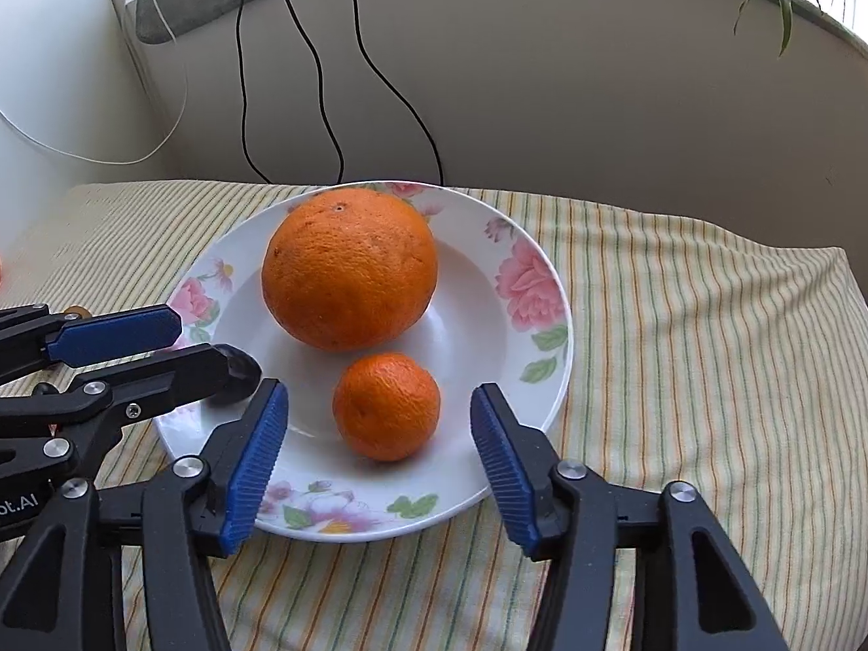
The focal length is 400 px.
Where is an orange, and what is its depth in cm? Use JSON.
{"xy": [349, 274], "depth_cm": 13.4}
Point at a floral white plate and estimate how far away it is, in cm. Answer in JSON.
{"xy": [498, 321], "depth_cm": 16.2}
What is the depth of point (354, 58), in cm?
34.5
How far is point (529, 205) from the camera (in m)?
0.23
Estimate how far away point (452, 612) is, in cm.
10.1
